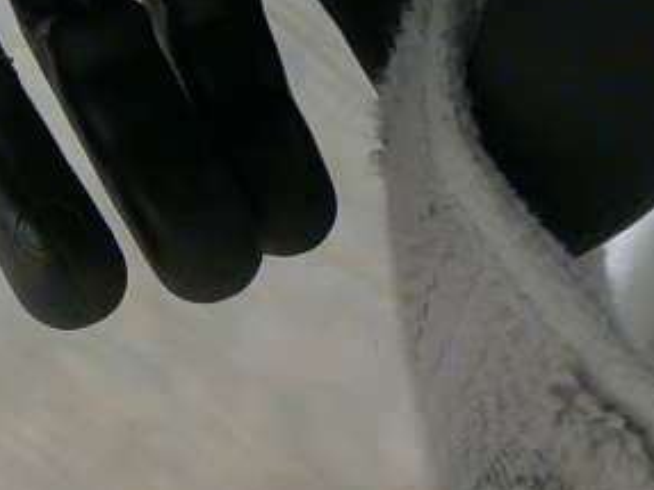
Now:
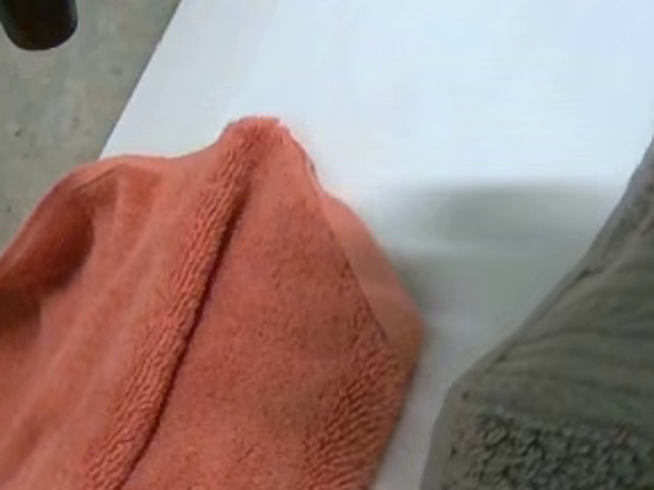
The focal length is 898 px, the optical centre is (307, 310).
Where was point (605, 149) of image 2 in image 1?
out of view
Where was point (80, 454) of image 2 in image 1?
out of view
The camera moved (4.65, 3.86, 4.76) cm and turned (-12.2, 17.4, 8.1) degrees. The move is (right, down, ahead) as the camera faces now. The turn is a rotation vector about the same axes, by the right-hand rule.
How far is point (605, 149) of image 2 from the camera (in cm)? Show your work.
Match in image 1: out of view, so can't triangulate
Depth by eye ≈ 20.7 cm
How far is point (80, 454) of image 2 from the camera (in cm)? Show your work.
Match in image 1: out of view, so can't triangulate
Depth by eye ≈ 29.6 cm
